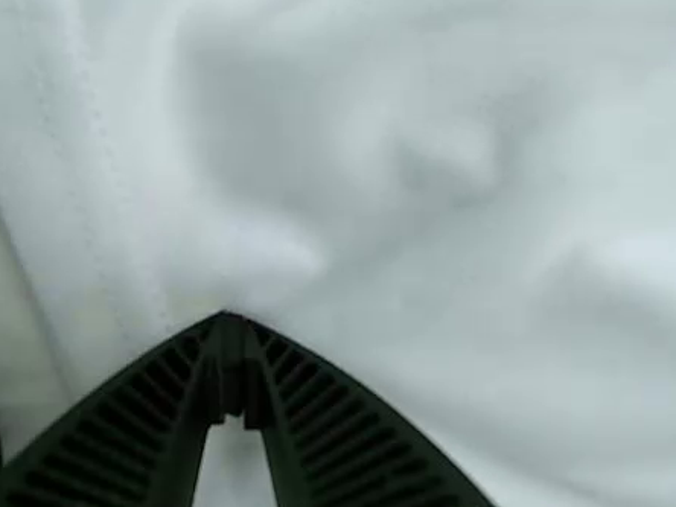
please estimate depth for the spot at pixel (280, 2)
About 0.116 m.

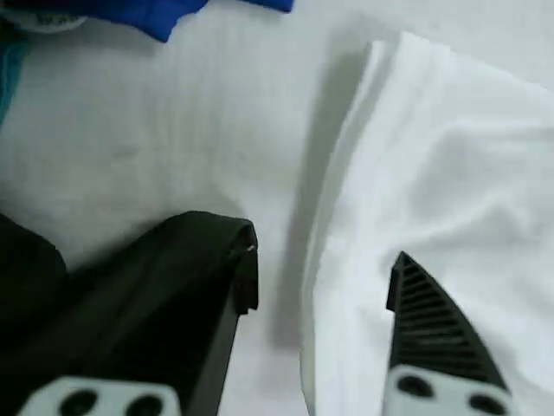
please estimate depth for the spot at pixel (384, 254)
About 0.157 m.

